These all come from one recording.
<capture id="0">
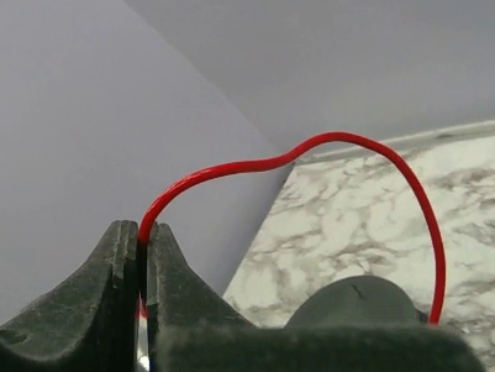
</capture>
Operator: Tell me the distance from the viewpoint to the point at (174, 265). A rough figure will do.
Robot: 107 millimetres
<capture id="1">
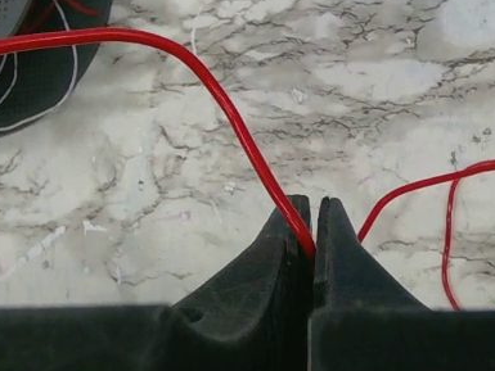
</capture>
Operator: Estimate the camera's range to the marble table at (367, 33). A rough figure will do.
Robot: 319 millimetres
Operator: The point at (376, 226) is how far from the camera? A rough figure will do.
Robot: 308 millimetres
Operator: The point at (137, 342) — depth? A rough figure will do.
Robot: 36 millimetres
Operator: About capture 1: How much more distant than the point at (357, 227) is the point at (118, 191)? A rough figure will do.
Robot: 62 millimetres
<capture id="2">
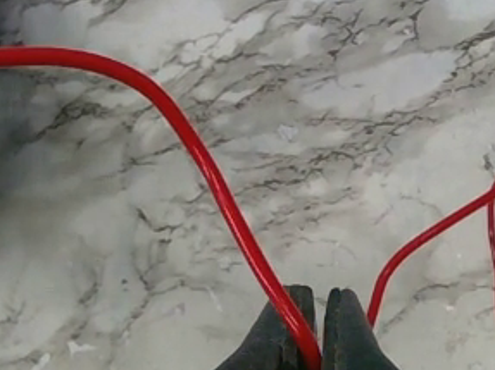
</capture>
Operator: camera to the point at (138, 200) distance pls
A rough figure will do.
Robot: 398 millimetres
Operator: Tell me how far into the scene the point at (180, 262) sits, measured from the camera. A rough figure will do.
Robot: 375 millimetres
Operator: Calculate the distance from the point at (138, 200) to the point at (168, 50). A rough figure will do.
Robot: 81 millimetres
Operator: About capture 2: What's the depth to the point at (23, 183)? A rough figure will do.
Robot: 446 millimetres
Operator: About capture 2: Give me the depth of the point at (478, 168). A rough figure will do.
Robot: 302 millimetres
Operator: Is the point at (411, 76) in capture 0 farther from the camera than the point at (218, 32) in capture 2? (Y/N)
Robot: Y
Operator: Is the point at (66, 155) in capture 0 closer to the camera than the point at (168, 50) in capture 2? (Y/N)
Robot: N
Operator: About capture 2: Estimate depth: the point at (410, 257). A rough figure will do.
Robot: 310 millimetres
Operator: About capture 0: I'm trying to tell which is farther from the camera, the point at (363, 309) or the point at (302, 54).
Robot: the point at (302, 54)
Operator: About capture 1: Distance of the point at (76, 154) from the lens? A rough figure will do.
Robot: 389 millimetres
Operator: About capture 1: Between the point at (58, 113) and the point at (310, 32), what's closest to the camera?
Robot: the point at (310, 32)
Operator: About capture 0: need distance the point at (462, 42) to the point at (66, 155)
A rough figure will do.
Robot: 623 millimetres
